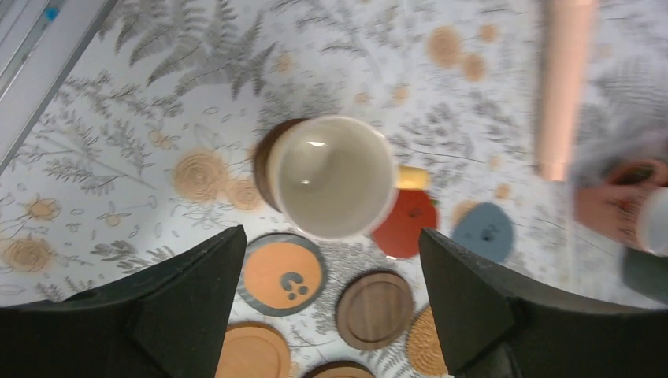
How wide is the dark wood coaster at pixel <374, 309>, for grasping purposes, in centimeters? About 8.7 centimetres
